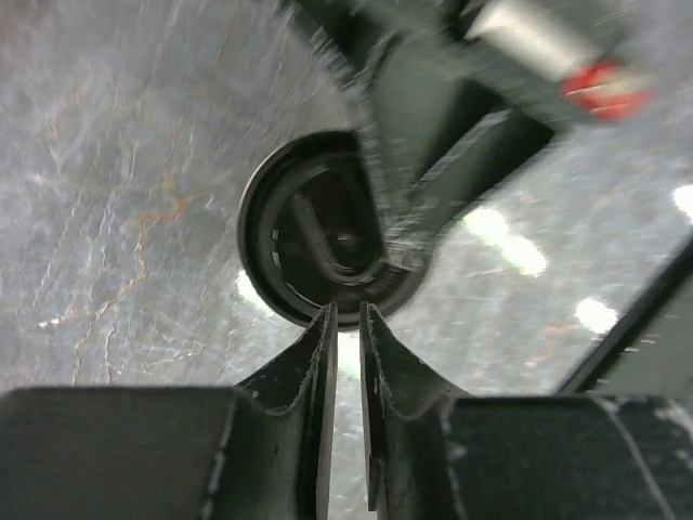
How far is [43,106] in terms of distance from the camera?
0.248 meters

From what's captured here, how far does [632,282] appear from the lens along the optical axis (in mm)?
314

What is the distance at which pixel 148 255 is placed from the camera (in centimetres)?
27.1

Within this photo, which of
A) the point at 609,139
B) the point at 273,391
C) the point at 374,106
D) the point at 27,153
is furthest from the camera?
the point at 609,139

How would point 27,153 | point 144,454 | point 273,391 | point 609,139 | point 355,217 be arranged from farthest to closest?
point 609,139, point 27,153, point 355,217, point 273,391, point 144,454

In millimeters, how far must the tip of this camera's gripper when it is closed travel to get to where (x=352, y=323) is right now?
42

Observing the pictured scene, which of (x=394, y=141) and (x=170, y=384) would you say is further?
(x=170, y=384)

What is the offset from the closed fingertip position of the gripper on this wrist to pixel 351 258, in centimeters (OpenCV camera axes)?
(0.1, -2.0, 2.8)

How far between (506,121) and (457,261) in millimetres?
180

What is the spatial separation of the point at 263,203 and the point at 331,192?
0.091 feet

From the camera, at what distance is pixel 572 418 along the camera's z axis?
0.108 feet

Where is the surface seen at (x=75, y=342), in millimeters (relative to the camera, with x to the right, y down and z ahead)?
(-182, 53, 276)

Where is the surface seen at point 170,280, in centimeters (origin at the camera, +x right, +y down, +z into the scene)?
(-11.9, 1.2, 27.5)

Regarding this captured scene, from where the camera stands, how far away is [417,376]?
8.5 cm

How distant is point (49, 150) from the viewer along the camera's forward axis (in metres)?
0.253

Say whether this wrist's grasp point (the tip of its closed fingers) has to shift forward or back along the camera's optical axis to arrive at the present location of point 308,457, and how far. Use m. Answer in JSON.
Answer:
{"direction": "back", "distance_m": 0.075}

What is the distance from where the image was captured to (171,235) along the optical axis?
10.64 inches

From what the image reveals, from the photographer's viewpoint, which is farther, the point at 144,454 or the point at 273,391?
the point at 273,391

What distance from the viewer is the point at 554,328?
0.313m

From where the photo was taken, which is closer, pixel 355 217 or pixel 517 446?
pixel 517 446

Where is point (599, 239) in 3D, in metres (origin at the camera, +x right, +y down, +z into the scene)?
(0.178, -0.016, 0.304)

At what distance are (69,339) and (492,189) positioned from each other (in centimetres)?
27.8

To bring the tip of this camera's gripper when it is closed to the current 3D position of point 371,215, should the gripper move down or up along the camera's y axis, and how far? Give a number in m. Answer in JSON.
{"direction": "up", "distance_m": 0.037}

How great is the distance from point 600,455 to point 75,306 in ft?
1.022

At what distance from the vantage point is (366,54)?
0.101 metres

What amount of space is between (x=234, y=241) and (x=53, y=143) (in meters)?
0.121
